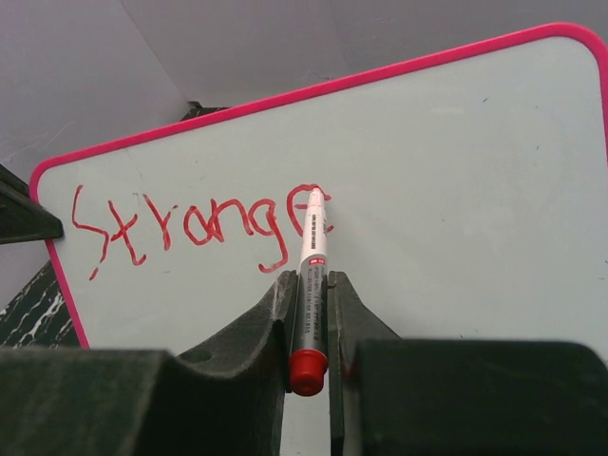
- how far away is the spot at pixel [301, 143] from the camera in this shot
Use cm. Digits only.
= 22.9
- For this photo, is the spot at pixel [158, 180] or the spot at pixel [536, 181] closer to the camera?
= spot at pixel [536, 181]
- How far off is the spot at pixel [177, 237] from whoever took this picture? Use cm. Digits only.
= 26.6
- Depth reading at the spot at pixel [77, 45]? Use cm. Digits only.
= 70.3
- What depth does the camera see the spot at pixel [475, 363] at? Use cm. Digits only.
= 3.3
- For the log: distance between the spot at pixel [77, 45] and the spot at pixel [158, 180]? Use cm. Digits only.
= 58.9
- Let me know the depth of the spot at pixel [84, 117]. Use cm. Digits only.
= 72.7
- Give the 3D distance separating the spot at pixel [84, 117] and the spot at pixel [475, 363]. Use cm. Digits only.
= 82.0
